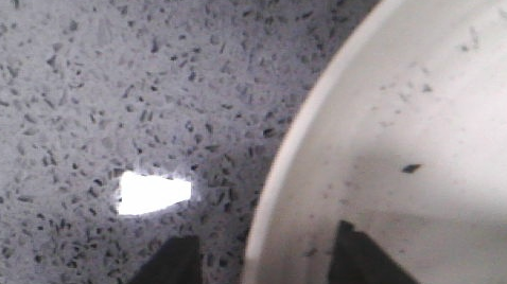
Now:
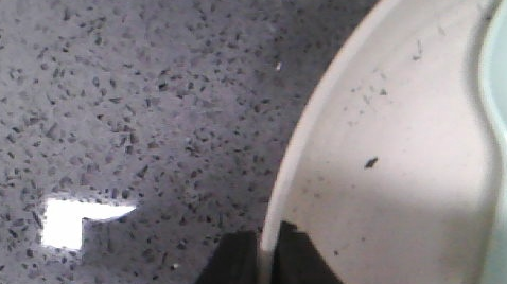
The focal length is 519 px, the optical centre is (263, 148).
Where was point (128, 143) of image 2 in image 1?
[227, 200]
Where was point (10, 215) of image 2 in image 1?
[91, 280]
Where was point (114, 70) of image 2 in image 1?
[211, 111]
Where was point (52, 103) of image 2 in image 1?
[139, 150]
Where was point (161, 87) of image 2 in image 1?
[268, 132]
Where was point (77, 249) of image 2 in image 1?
out of view
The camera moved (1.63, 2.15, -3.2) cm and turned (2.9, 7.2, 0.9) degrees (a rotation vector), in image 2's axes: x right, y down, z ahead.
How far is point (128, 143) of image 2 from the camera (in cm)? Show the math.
Same point in image 1: (227, 200)
Lens distortion: small
With the camera's turn undone = (227, 200) rotated by (-2.9, -7.2, -0.9) degrees = (161, 229)
Parallax in y = 229 - 143 = 86 px
Pixels from centre = 229 - 148 = 81 px
Depth = (focal length × move down - pixels from centre × move ahead) / parallax = (519 × 2.15 - 81 × (-3.2)) / 86 = (1115.85 - (-259.2)) / 86 = 1375.05 / 86 = 16.0 cm
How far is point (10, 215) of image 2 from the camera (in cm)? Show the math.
Same point in image 1: (91, 280)
Lens distortion: small
With the camera's turn undone = (91, 280) rotated by (-2.9, -7.2, -0.9) degrees = (14, 320)
Parallax in y = 320 - 215 = 105 px
Pixels from centre = 320 - 148 = 172 px
Depth = (focal length × move down - pixels from centre × move ahead) / parallax = (519 × 2.15 - 172 × (-3.2)) / 105 = (1115.85 - (-550.4)) / 105 = 1666.25 / 105 = 15.9 cm
